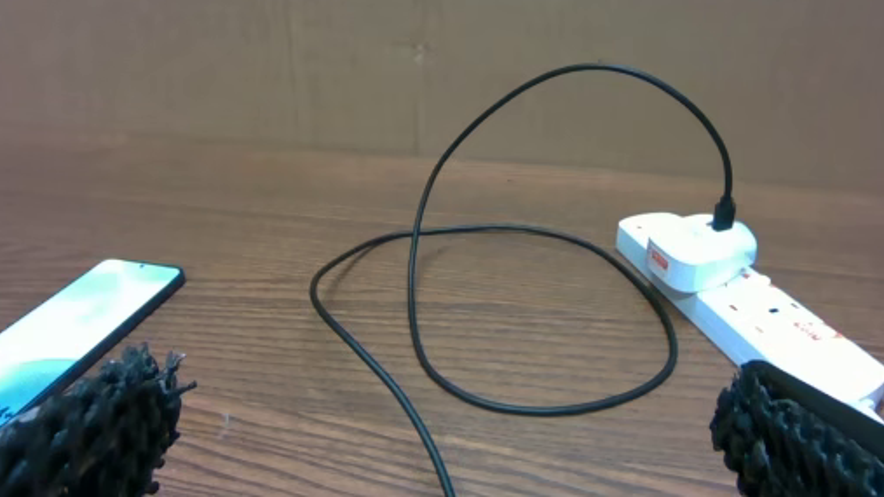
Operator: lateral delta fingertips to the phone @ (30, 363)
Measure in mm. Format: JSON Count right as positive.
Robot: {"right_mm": -265}
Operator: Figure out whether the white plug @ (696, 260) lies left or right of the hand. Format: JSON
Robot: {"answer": "right"}
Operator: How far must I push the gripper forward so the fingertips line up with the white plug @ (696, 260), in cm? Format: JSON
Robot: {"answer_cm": 24.4}
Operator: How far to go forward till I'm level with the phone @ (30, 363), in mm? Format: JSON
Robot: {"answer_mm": 192}
